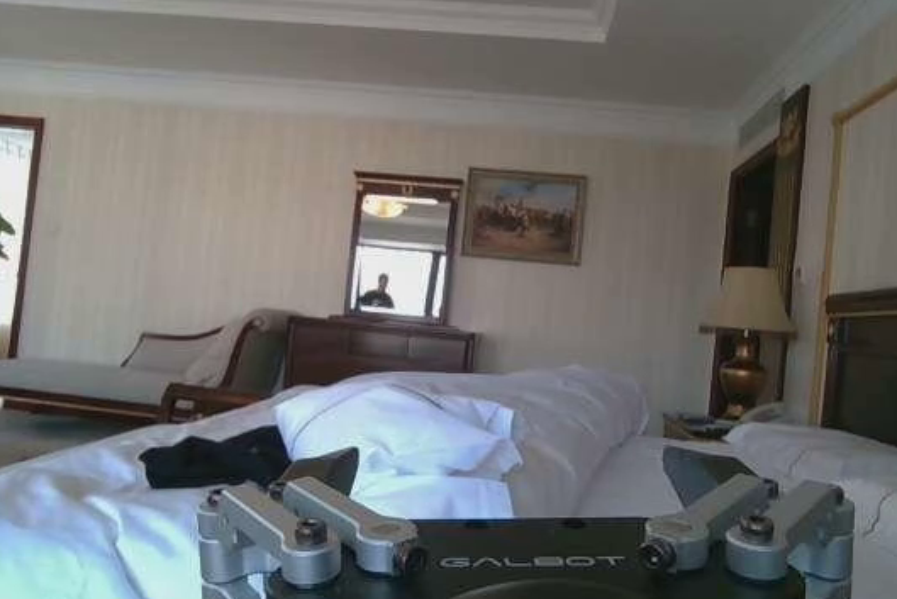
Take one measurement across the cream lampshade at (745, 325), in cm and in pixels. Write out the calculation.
Physical size ≈ 56.6 cm
Edge pixels: (730, 269), (763, 386)
Size in pixels = √((763 − 730)² + (386 − 269)²) = 122 px
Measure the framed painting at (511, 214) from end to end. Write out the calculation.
Physical size ≈ 78.9 cm
Edge pixels: (465, 211), (581, 220)
Size in pixels = √((581 − 465)² + (220 − 211)²) = 116 px
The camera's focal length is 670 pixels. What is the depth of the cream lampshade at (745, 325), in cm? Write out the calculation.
Depth = focal length × physical size ÷ size in pixels = 670 × 56.6 ÷ 122 = 310.8 cm
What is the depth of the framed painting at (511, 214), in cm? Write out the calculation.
Depth = focal length × physical size ÷ size in pixels = 670 × 78.9 ÷ 116 = 455.7 cm
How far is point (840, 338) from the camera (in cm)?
257.6
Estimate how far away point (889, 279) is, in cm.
237.4
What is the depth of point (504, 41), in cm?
367.0
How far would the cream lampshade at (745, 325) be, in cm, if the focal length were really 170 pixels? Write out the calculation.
Depth = focal length × physical size ÷ size in pixels = 170 × 56.6 ÷ 122 = 78.9 cm
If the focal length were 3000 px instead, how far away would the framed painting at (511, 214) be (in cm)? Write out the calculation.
Depth = focal length × physical size ÷ size in pixels = 3000 × 78.9 ÷ 116 = 2040.5 cm
